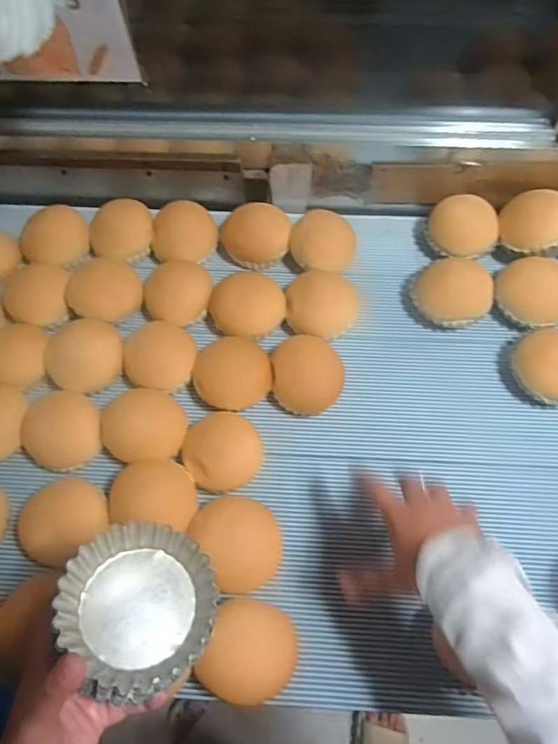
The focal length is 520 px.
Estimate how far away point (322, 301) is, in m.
0.62
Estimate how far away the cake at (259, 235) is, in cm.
70.3
